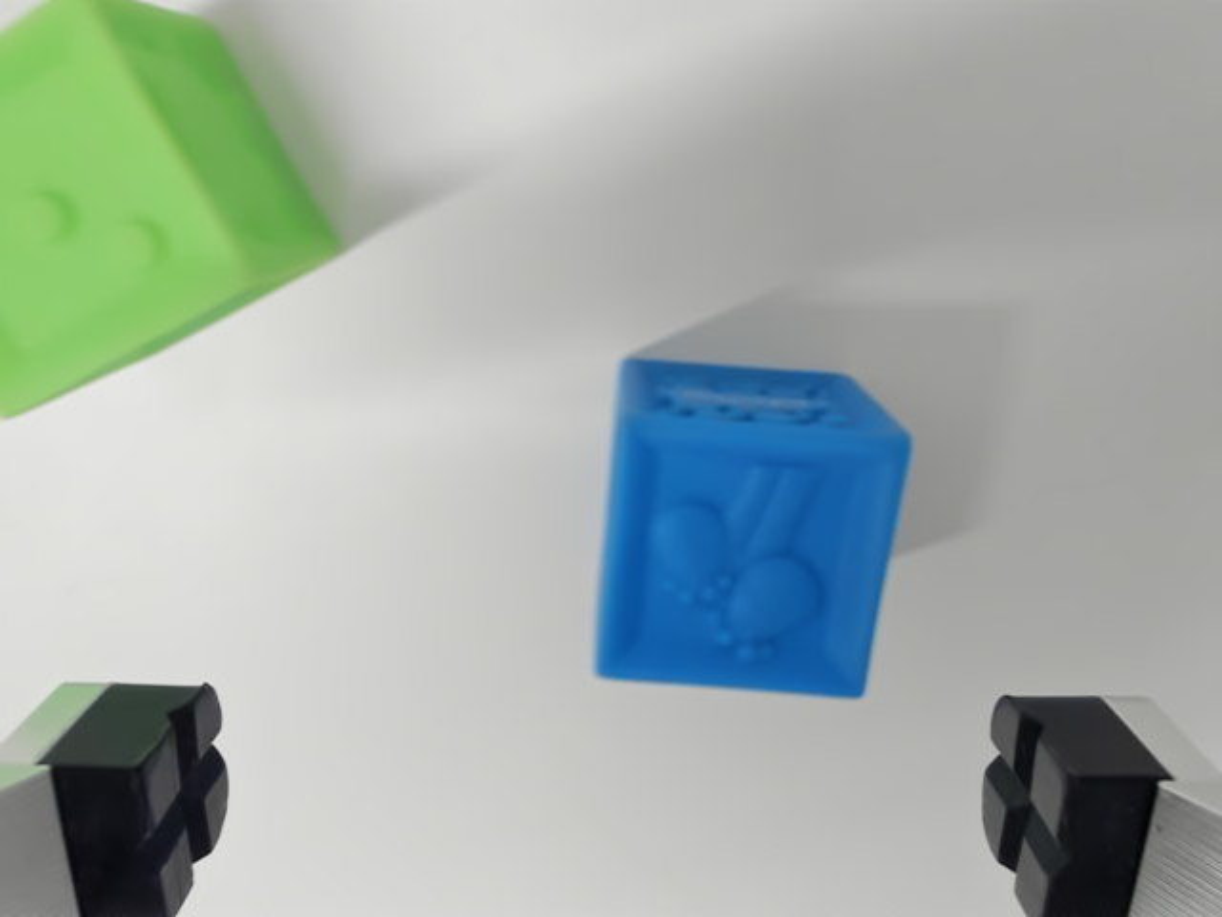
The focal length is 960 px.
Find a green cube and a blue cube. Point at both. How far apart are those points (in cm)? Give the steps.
Green cube: pixel (159, 209), depth ≈ 16.6 cm
Blue cube: pixel (757, 478), depth ≈ 18.3 cm
Difference in the image plane ≈ 11.4 cm
Depth difference = 18.3 - 16.6 = 1.7 cm
Straight-line distance = √(difference in the image plane² + depth difference²) = √(11.4² + 1.7²) = 11.5 cm
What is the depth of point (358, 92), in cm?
20.9
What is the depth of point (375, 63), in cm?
20.7
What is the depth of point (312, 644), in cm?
24.7
